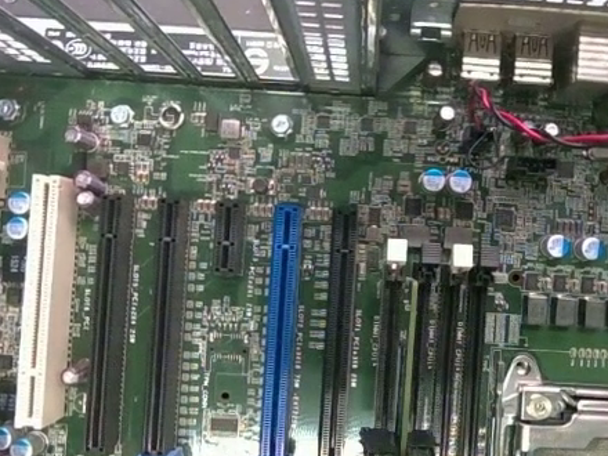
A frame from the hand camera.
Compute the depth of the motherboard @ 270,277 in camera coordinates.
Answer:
about 19.0 centimeters
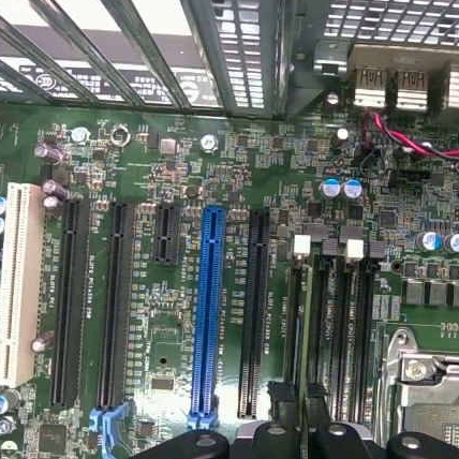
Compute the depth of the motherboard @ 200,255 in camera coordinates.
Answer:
about 18.9 centimeters
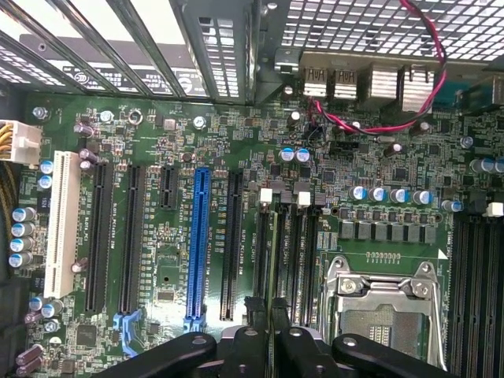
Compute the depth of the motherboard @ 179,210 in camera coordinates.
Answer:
about 19.3 centimeters
